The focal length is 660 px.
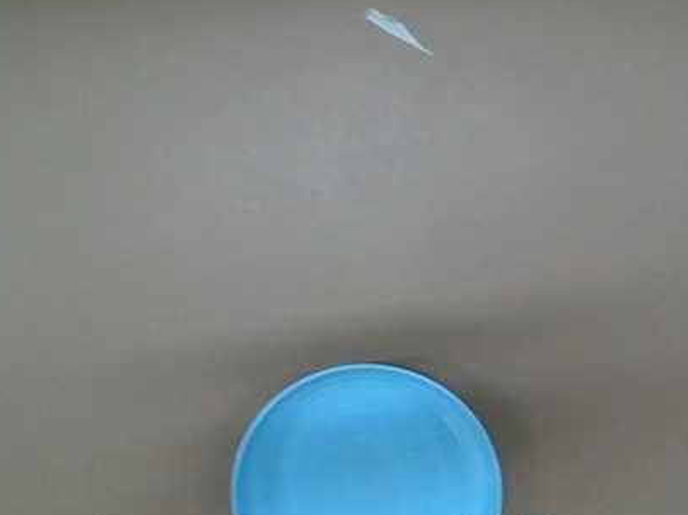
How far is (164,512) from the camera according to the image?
506mm

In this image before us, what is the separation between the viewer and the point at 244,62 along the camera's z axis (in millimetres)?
487

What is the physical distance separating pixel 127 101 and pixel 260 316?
0.604ft

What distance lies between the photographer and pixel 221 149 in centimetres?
49.1

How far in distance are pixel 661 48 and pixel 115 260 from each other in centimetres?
42.9

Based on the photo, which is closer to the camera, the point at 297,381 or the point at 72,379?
the point at 297,381

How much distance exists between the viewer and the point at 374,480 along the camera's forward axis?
19.39 inches

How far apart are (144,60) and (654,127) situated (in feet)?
1.229

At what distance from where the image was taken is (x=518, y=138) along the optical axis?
0.482m

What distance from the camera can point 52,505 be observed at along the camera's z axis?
50.9 centimetres

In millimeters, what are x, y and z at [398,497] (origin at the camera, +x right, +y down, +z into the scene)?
(41, 182, 492)

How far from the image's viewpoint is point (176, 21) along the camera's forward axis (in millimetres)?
488

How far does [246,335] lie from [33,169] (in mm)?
198

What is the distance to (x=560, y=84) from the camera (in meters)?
0.479

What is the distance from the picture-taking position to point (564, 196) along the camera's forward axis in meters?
0.483

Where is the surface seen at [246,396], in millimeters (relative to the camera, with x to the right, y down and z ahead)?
(-73, 105, 499)

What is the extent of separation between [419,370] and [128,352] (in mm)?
219

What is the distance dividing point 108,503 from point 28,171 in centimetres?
25.9

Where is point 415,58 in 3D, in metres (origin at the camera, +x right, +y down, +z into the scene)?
(0.052, -0.143, 0.482)
